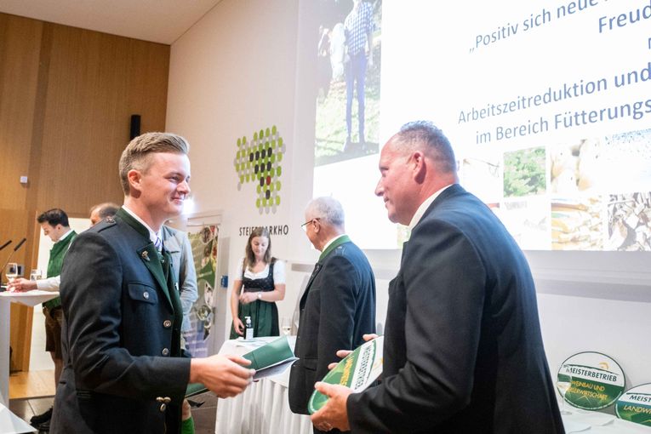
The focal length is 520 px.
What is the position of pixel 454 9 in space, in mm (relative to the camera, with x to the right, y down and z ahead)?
(741, -1187, 2955)

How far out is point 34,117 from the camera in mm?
7551

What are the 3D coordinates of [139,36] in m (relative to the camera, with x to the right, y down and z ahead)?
(-3.00, -2.93, 8.35)

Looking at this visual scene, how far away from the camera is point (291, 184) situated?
4.75m

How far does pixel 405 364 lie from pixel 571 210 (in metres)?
1.44

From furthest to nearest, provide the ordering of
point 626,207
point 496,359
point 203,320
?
point 203,320 → point 626,207 → point 496,359

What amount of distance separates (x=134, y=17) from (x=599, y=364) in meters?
7.65

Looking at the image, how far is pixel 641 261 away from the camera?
6.64 feet

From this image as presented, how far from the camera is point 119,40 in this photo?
27.1 ft

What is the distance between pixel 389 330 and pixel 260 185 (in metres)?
4.41

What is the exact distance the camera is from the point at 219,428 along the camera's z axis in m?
3.88

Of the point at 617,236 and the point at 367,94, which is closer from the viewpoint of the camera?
the point at 617,236

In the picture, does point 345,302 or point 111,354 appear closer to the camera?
point 111,354

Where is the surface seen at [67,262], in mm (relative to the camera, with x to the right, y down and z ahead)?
(-696, 123, 1393)

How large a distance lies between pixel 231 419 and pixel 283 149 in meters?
2.61

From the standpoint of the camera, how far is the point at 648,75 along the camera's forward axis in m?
2.00

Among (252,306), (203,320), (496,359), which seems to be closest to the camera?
(496,359)

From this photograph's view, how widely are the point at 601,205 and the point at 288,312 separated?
3185 millimetres

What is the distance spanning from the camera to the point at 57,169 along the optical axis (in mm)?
7629

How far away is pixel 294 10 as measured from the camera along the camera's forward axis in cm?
525

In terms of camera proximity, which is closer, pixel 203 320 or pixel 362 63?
pixel 362 63

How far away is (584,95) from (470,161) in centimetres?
68

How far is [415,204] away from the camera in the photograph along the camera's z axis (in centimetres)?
146
